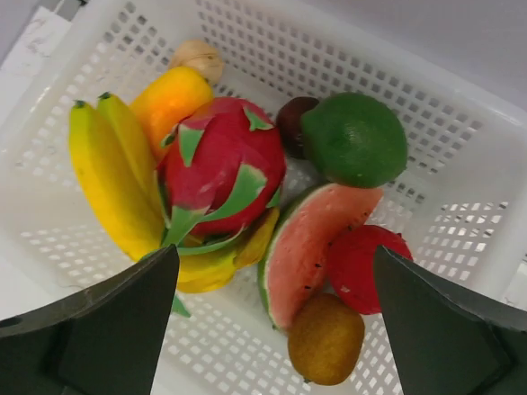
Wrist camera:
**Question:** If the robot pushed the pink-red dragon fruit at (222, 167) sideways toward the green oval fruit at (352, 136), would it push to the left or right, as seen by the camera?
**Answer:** right

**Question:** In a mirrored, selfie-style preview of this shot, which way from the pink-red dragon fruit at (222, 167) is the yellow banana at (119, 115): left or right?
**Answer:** right

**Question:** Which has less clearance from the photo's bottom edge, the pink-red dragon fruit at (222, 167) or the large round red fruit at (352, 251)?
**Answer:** the large round red fruit

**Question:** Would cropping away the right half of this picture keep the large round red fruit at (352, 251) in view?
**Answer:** no

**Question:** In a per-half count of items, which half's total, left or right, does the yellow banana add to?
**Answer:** left

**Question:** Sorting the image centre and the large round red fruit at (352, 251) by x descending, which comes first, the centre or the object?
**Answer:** the object

